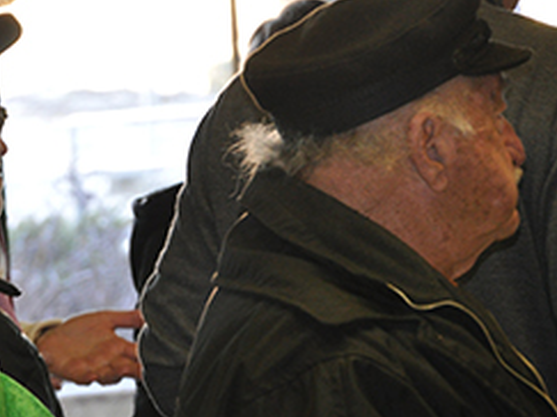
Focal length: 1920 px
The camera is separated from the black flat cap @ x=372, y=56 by 188 cm.
